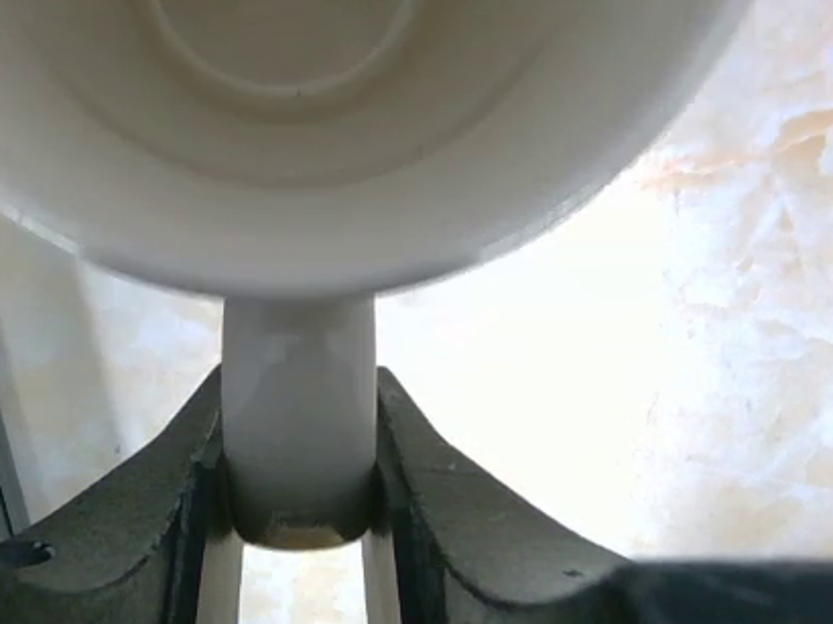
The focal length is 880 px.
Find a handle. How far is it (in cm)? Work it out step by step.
Pixel: (297, 344)
Edge pixels: (222, 422), (374, 422)
Span in pixels = 374 − 222 = 152 px
Physical span ≈ 1.9 cm
Distance = focal length × physical span ÷ span in pixels = 880 × 1.9 ÷ 152 = 11.0 cm
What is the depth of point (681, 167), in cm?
22.5
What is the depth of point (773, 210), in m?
0.229
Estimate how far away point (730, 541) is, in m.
0.256
